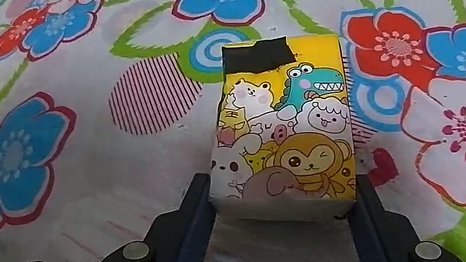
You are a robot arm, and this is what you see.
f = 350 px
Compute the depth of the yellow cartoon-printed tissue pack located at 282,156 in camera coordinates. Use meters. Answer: 0.114 meters
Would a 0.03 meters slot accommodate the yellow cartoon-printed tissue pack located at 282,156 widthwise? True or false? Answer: false
